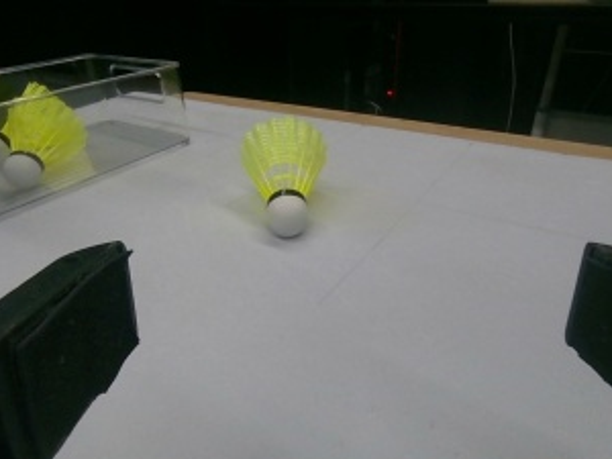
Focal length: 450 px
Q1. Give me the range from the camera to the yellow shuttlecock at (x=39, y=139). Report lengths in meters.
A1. 0.329 meters.

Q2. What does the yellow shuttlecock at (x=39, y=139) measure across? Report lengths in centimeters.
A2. 6.5 centimeters.

